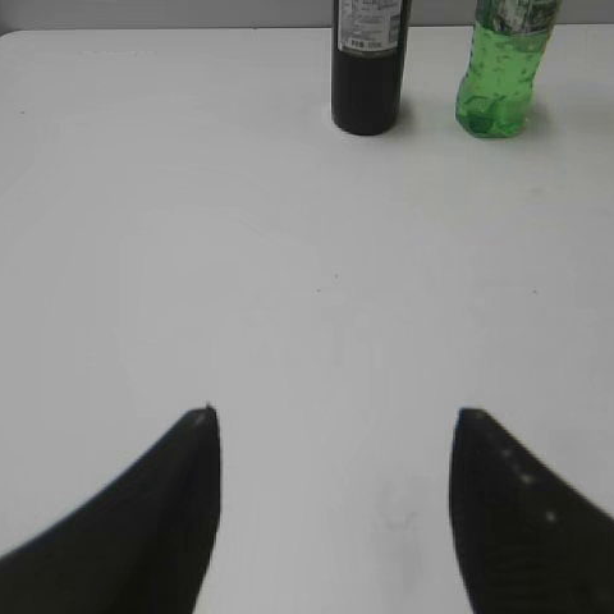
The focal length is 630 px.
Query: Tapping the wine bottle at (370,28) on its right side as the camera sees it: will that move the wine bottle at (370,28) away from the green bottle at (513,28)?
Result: yes
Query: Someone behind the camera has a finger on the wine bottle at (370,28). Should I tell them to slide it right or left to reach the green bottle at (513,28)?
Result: right
